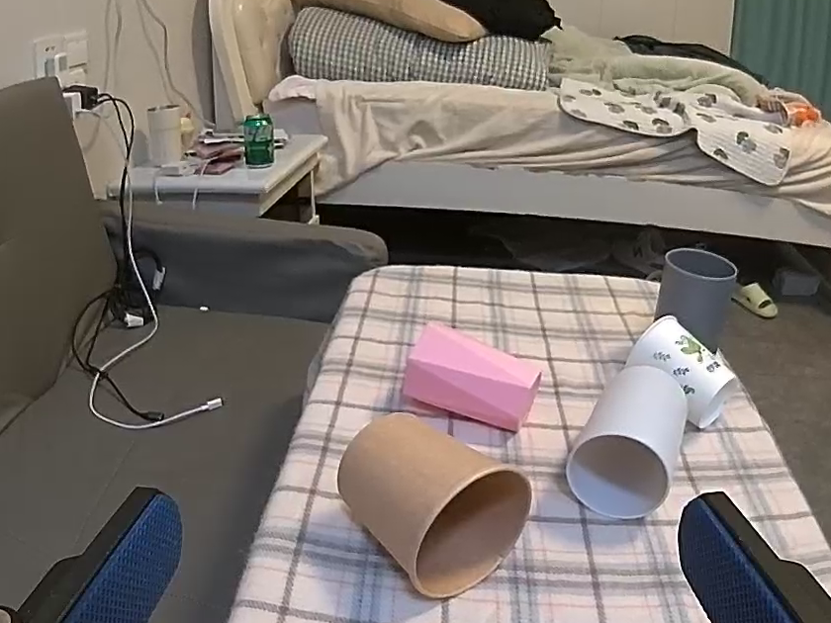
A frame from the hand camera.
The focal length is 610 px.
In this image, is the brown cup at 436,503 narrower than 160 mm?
yep
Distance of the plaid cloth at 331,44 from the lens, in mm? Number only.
1751
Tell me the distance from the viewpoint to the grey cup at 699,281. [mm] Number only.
504
